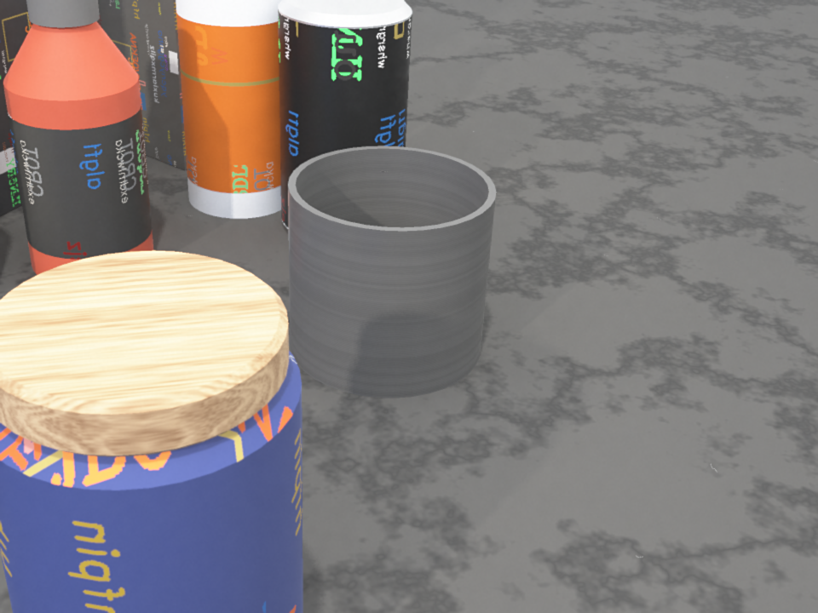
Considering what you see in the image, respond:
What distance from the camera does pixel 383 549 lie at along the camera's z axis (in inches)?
13.83

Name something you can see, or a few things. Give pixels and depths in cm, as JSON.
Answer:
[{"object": "bottle", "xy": [77, 139], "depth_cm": 45.8}, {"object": "can", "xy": [341, 78], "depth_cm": 49.2}]

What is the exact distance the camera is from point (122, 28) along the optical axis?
60.3cm

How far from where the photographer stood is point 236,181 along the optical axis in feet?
1.82

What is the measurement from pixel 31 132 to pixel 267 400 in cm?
27.4

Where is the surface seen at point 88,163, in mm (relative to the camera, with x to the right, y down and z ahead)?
(-145, -65, 464)

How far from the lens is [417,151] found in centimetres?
45.9

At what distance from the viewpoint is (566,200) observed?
609mm

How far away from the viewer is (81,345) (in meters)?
0.23

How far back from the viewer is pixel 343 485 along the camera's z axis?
1.243 ft

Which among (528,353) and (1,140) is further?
(1,140)

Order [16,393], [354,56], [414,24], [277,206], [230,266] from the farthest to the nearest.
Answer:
[414,24] → [277,206] → [354,56] → [230,266] → [16,393]

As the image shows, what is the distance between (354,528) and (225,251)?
217mm

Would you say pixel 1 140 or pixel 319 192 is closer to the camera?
pixel 319 192

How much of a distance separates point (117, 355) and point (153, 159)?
423mm

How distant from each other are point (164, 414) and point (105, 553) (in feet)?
0.13

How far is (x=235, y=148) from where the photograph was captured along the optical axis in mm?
546

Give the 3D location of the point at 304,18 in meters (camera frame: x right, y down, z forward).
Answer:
(-0.049, -0.136, 0.484)
